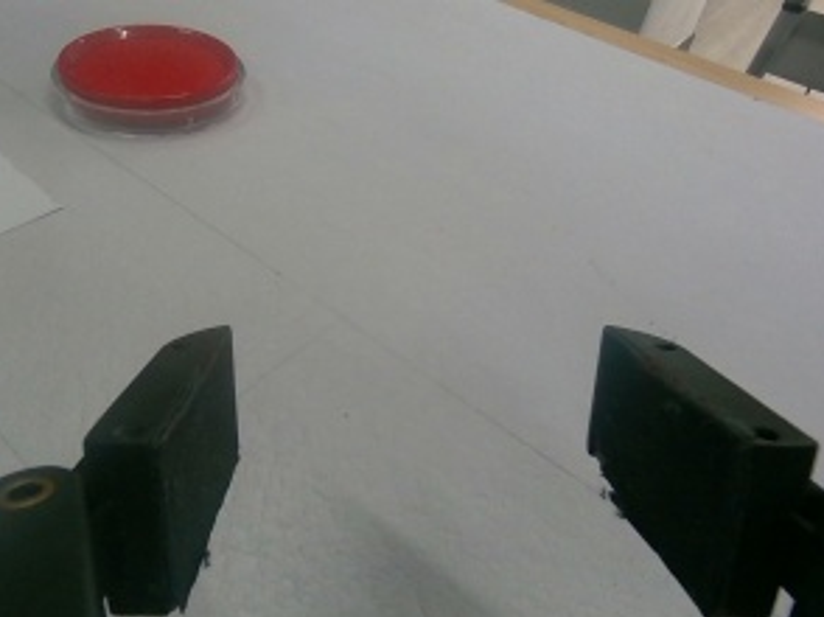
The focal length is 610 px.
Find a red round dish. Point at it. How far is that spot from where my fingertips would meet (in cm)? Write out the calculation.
Where the fingertips would meet: pixel (408, 371), depth: about 11.2 cm
Red round dish: pixel (144, 77), depth: about 25.6 cm
Forward = object depth - fingertip depth = 25.6 - 11.2 = 14.4 cm
Right of the fingertips: about -10.0 cm
Down from the fingertips: about -11.6 cm
Distance = sqrt(forward^2 + right^2 + down^2) = sqrt(14.4^2 + (-10.0)^2 + (-11.6)^2) = 21.0 cm
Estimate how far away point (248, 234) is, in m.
0.21
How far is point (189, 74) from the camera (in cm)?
26.1
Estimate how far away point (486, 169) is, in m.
0.26
